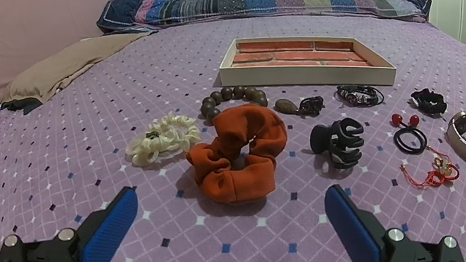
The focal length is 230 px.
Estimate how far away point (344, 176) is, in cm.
20.1
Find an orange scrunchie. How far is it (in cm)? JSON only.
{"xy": [246, 123], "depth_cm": 19.7}
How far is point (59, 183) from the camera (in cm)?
22.1
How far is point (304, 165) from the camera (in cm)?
21.9
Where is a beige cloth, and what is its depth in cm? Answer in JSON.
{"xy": [57, 71], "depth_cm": 61.5}
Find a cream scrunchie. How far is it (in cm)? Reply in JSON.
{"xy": [174, 133], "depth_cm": 22.7}
